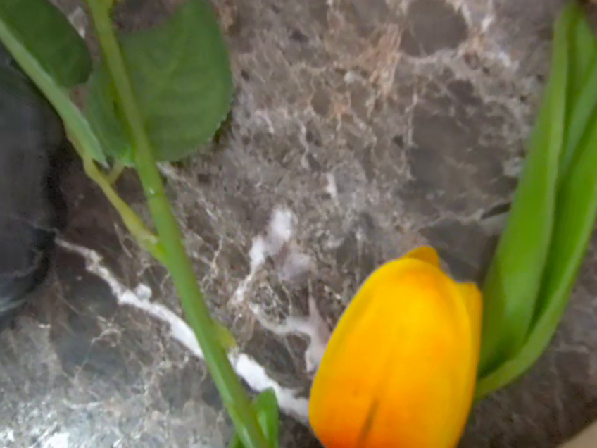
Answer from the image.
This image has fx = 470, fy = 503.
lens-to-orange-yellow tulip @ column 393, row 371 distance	9.1 cm
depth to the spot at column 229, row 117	13.4 cm
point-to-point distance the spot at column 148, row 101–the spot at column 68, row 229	4.2 cm
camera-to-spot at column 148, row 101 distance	12.8 cm
